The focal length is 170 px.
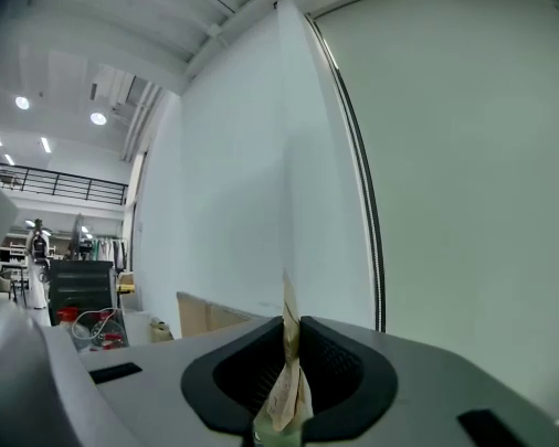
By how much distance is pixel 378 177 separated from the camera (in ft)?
1.194

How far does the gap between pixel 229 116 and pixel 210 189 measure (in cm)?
29.3

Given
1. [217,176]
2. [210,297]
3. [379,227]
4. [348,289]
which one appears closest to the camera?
[348,289]

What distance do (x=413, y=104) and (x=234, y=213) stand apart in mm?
579

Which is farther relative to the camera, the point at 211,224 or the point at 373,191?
the point at 211,224

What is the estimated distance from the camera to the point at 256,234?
1.260ft

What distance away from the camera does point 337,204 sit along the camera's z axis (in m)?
0.244

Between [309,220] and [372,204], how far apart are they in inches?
7.87

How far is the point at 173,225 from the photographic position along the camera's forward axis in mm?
768

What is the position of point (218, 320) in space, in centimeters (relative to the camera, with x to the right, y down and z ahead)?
(-16.7, 25.4, 39.3)

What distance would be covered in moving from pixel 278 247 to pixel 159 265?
0.935 meters

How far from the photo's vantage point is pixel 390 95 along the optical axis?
0.355m

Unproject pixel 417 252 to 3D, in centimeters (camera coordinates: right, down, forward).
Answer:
(30.0, 6.1, 29.1)

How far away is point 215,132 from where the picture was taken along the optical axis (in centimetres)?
61.7

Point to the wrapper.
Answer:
(283, 390)

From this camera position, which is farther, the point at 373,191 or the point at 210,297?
the point at 210,297

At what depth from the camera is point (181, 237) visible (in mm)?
685

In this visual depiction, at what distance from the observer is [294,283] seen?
290mm
